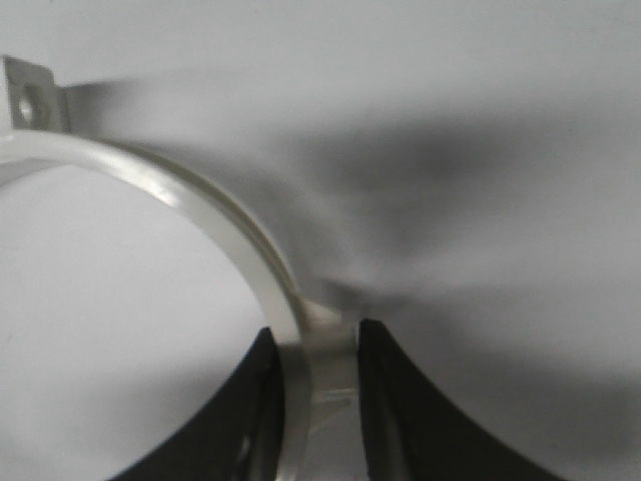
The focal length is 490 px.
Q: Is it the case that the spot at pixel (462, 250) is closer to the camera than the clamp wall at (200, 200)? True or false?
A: false
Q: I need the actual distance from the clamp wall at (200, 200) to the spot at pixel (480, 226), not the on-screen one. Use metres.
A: 0.077 metres
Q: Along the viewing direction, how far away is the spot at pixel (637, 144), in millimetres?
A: 135 millimetres
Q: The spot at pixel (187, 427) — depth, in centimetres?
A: 7.4 centimetres
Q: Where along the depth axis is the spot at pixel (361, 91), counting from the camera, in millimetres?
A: 136 millimetres
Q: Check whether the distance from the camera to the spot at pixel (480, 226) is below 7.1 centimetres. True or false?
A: false
